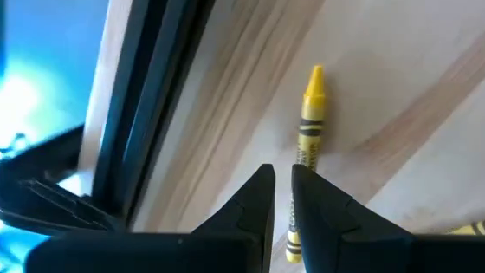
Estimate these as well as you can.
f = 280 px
### sideways offset the yellow crayon at column 313, row 96 vs gripper
Probably 0.9 centimeters to the right.

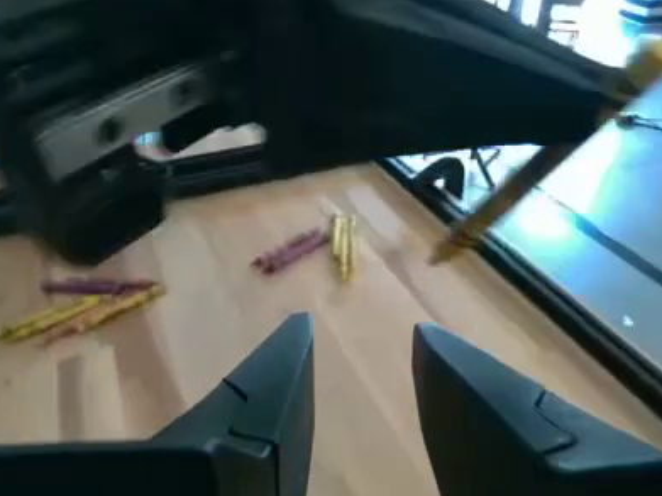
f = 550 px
### sideways offset the yellow crayon at column 656, row 60 vs gripper
Probably 5.3 centimeters to the right.

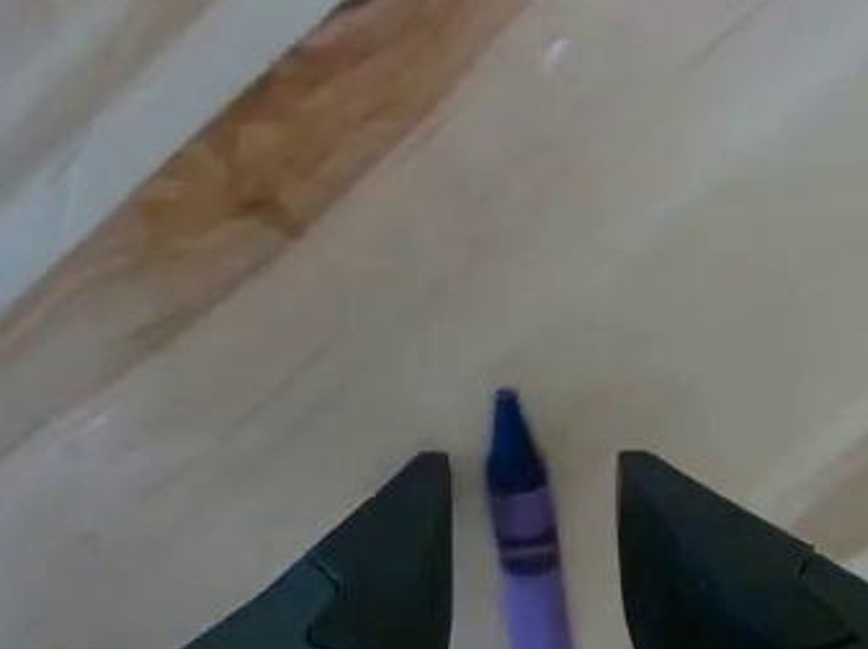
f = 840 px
### sideways offset the purple crayon vs gripper
Probably 0.3 centimeters to the left.

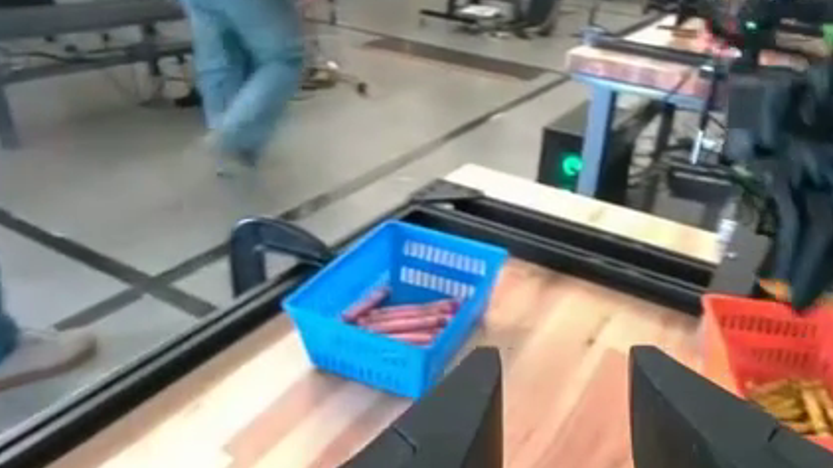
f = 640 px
### sideways offset the orange basket at column 768, row 342 vs gripper
Probably 18.8 centimeters to the right.

